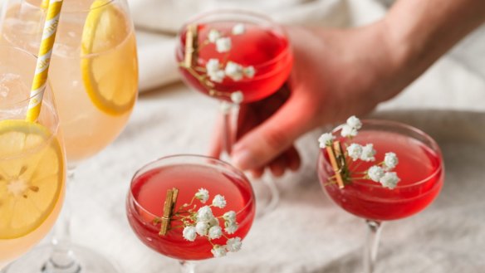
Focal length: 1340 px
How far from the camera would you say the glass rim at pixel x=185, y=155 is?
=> ~0.948m
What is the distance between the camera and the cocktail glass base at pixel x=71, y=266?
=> ~1.026m
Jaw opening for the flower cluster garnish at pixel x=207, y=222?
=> ~0.046m
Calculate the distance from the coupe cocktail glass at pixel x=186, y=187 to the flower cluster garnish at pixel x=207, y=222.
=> ~0.084m
